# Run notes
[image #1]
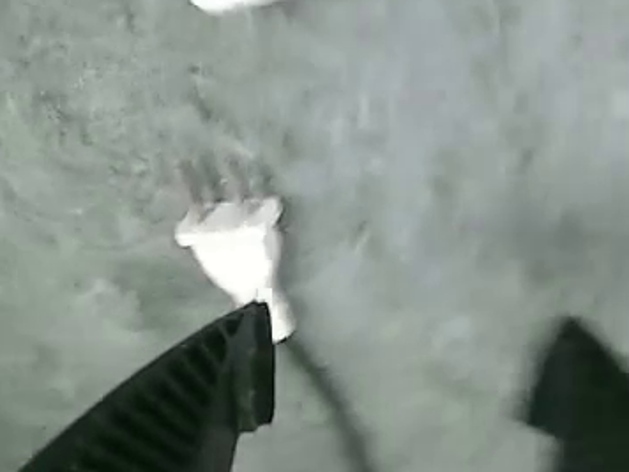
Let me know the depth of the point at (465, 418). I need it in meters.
0.226 meters.

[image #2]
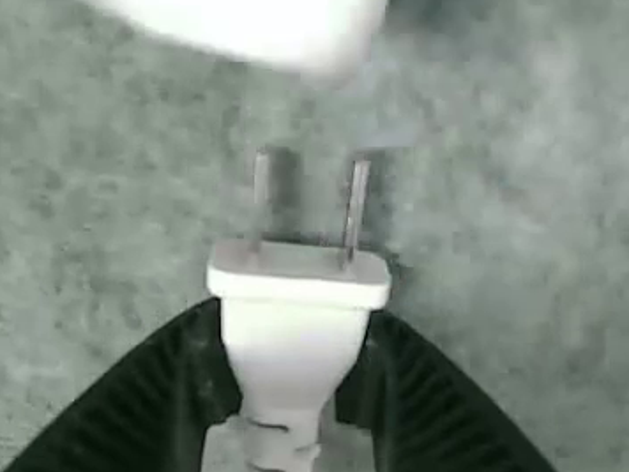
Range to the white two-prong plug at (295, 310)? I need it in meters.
0.110 meters.

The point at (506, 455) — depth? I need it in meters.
0.094 meters.

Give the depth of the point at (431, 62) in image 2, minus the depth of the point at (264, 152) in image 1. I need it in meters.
-0.087 meters.

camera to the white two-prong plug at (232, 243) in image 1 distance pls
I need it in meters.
0.196 meters.

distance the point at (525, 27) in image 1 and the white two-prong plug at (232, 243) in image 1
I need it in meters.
0.085 meters.

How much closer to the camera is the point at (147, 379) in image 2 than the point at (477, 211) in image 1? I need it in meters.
0.084 meters.

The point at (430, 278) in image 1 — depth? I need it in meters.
0.202 meters.

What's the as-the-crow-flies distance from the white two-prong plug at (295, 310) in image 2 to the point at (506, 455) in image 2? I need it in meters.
0.034 meters.

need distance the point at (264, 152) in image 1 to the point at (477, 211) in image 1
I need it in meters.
0.053 meters.

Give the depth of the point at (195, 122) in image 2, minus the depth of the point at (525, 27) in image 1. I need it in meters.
-0.057 meters.

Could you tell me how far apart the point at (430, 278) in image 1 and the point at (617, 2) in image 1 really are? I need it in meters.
0.079 meters.

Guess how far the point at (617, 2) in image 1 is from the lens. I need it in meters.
0.160 meters.

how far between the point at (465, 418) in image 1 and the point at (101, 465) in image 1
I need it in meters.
0.150 meters.

